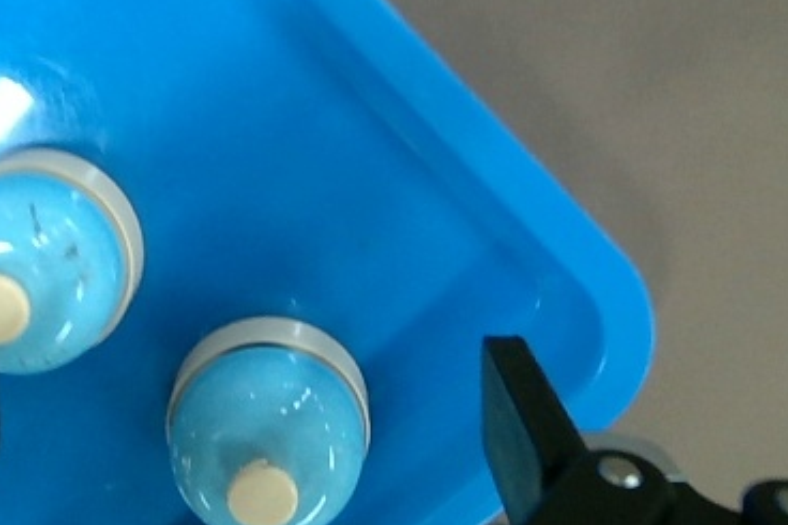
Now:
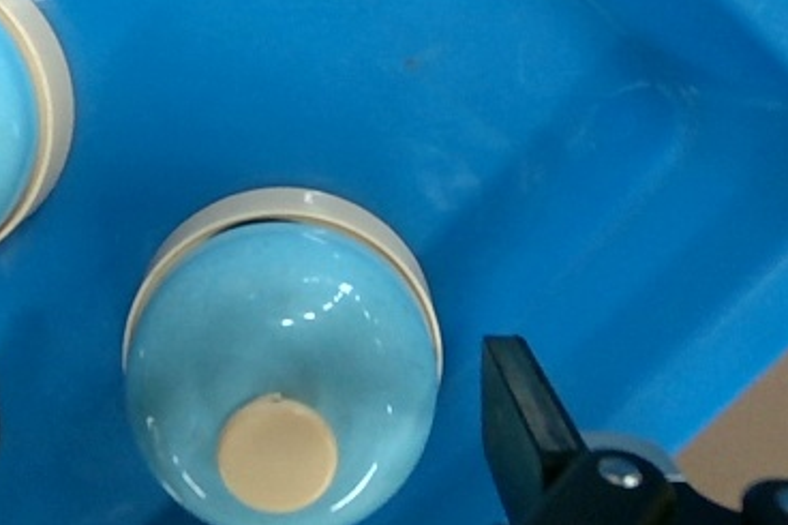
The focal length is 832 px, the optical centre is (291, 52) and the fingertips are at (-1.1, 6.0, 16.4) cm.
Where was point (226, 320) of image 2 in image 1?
[236, 409]
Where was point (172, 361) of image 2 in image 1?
[201, 430]
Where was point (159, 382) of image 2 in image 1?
[192, 444]
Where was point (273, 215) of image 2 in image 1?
[269, 341]
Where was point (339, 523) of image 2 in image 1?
out of view
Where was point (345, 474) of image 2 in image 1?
[303, 508]
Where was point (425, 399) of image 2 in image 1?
[355, 462]
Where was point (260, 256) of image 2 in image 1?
[258, 369]
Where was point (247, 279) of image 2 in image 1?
[249, 384]
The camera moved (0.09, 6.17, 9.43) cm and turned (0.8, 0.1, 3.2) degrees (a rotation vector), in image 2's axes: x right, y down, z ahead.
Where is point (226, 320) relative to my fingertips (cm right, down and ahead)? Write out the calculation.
Match in image 1: (236, 409)
Lens distortion: small
Corrected for the turn = (236, 409) rotated by (-0.8, -0.1, -3.2) degrees = (255, 425)
Disparity in y = 425 − 320 = 105 px
Pixels from centre = 425 − 52 = 373 px
Depth = (focal length × move down − pixels from centre × move ahead) / disparity = (832 × 6.17 − 373 × 9.43) / 105 = (5133.44 − 3517.39) / 105 = 1616.05 / 105 = 15.4 cm
Right of the camera = (x − centre x) × depth / focal length = (226 − 291) × 15.4 / 832 = -1.2 cm
Down from the camera = (y − centre y) × depth / focal length = (320 − 52) × 15.4 / 832 = 5.0 cm
Offset = (right, down, depth) − fingertips = (-1.2, 5.0, 15.4) − (-1.1, 6.0, 16.4) = (-0.1, -1.0, -1.0) cm
Would the fingertips close on that exact spot? maybe
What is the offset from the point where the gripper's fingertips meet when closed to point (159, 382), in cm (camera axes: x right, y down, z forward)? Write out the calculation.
Match in image 1: (192, 444)
Lens distortion: small
Corrected for the turn = (192, 444) rotated by (-0.8, -0.1, -3.2) degrees = (212, 463)
Disparity in y = 463 − 382 = 81 px
Pixels from centre = 463 − 52 = 411 px
Depth = (focal length × move down − pixels from centre × move ahead) / disparity = (832 × 6.17 − 411 × 9.43) / 81 = (5133.44 − 3875.73) / 81 = 1257.71 / 81 = 15.5 cm
Right of the camera = (x − centre x) × depth / focal length = (159 − 291) × 15.5 / 832 = -2.5 cm
Down from the camera = (y − centre y) × depth / focal length = (382 − 52) × 15.5 / 832 = 6.1 cm
Offset = (right, down, depth) − fingertips = (-2.5, 6.1, 15.5) − (-1.1, 6.0, 16.4) = (-1.4, 0.1, -0.9) cm
Would the fingertips close on that exact spot? yes
